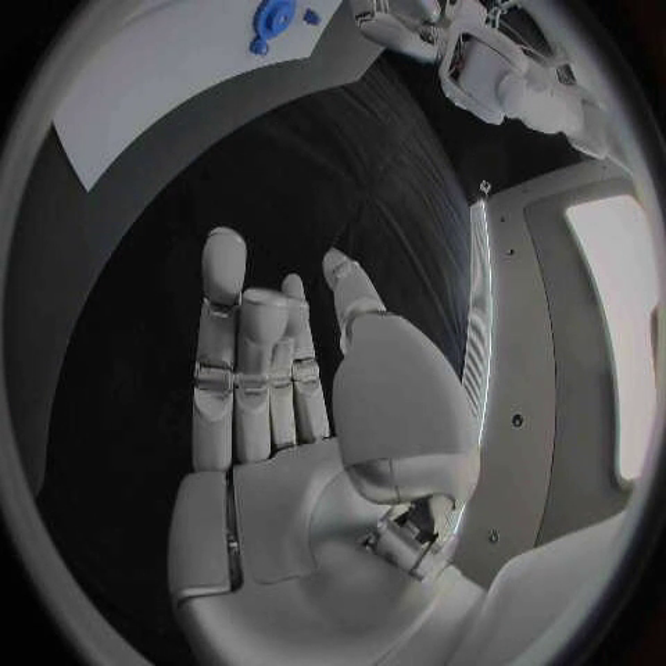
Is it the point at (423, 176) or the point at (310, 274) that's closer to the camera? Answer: the point at (310, 274)
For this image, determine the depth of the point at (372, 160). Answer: 0.871 m
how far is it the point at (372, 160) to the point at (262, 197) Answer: 0.721 m
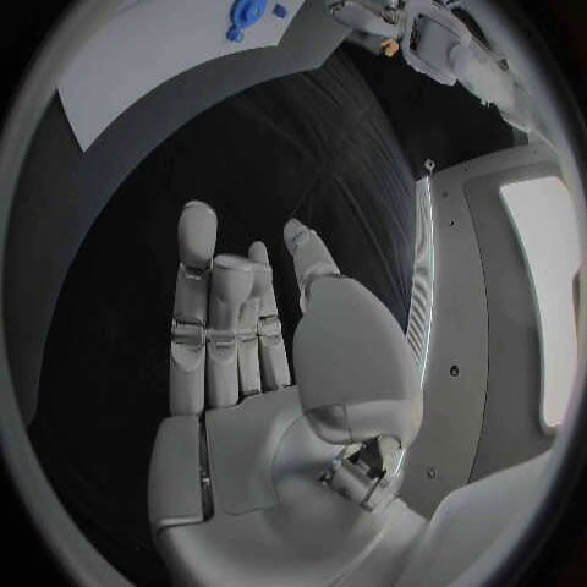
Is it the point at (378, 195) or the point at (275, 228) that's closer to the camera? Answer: the point at (275, 228)
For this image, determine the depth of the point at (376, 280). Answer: 1.052 m
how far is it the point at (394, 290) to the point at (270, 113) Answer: 1.341 m
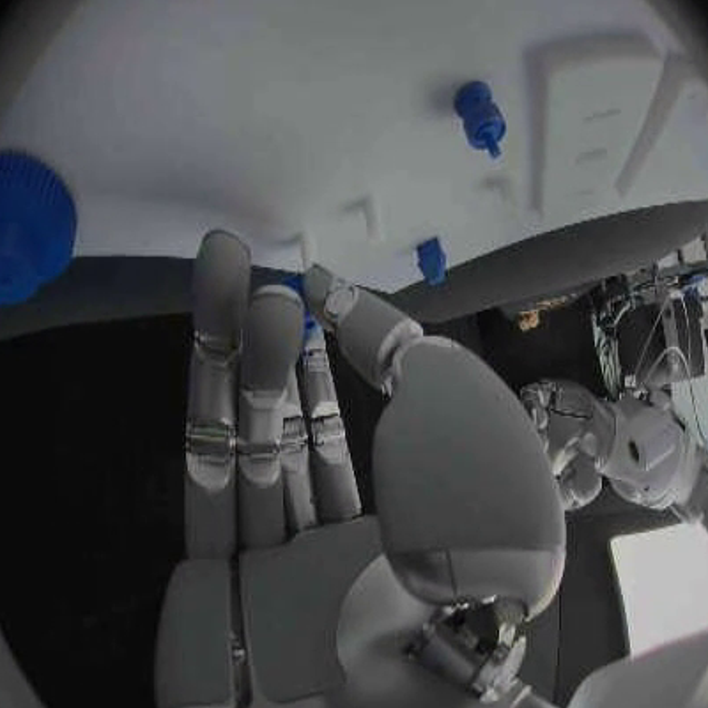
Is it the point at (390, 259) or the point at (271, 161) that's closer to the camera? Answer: the point at (271, 161)
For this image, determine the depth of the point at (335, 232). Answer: 0.136 m
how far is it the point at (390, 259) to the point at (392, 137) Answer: 0.112 m
